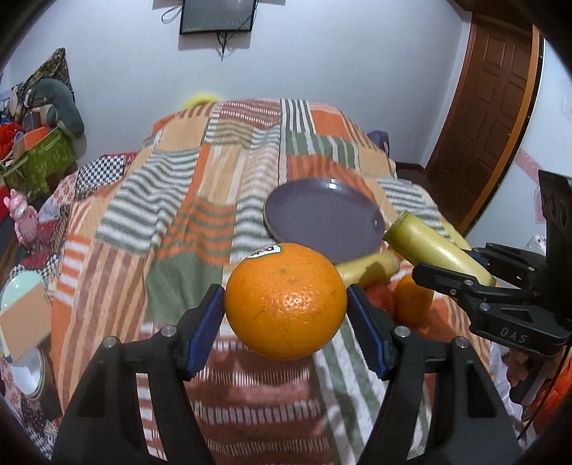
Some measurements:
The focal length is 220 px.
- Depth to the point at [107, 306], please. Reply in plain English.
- Measured from the camera, the point at [107, 306] is 191 mm away.
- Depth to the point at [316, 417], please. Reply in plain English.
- Measured from the camera, the point at [316, 417] is 137 mm away.
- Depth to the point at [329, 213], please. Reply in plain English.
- Measured from the camera, the point at [329, 213] is 354 mm away.
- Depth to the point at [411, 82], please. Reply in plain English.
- Measured from the camera, the point at [411, 82] is 1296 mm away.
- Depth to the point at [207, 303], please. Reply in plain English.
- Measured from the camera, the point at [207, 303] is 93 mm away.
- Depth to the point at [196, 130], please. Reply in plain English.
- Measured from the camera, the point at [196, 130] is 464 mm away.
